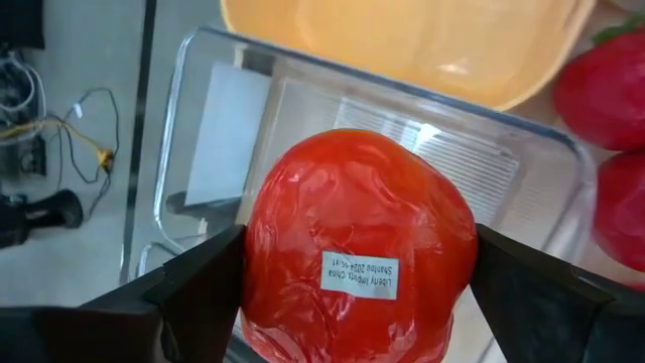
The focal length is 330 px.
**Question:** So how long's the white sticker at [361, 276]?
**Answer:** 19 millimeters

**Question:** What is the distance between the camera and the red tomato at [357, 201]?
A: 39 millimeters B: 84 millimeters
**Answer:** B: 84 millimeters

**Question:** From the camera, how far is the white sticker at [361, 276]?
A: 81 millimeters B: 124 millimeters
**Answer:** A: 81 millimeters

